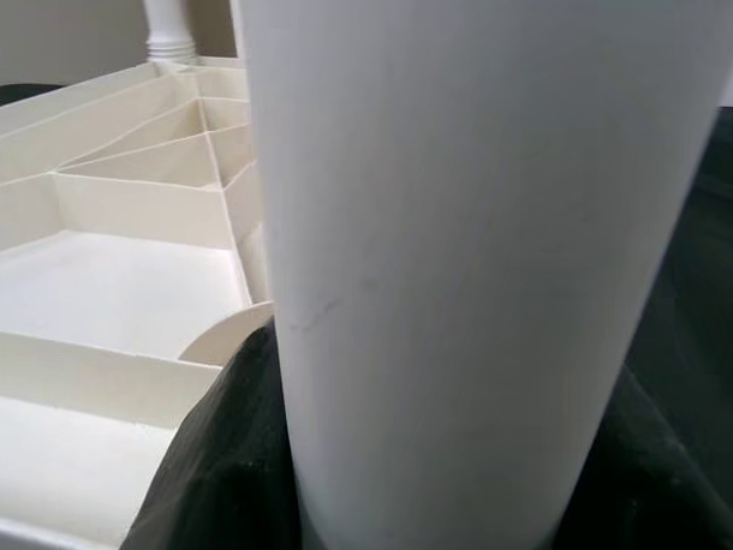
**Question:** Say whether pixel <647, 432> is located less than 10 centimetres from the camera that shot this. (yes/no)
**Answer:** Yes.

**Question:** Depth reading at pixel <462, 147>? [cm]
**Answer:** About 4.8 centimetres.

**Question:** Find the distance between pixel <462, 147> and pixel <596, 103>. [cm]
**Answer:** About 1.3 centimetres.

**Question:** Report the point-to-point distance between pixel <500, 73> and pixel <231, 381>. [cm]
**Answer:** About 4.9 centimetres.

